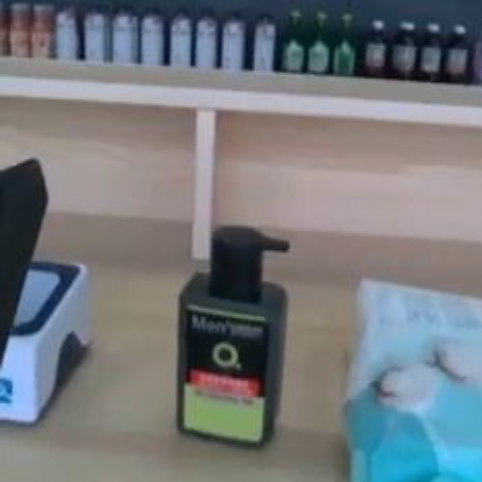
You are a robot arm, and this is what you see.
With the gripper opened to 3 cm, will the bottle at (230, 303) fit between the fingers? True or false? false
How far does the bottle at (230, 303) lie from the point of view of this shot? approximately 36.5 cm
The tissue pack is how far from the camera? approximately 32.6 cm
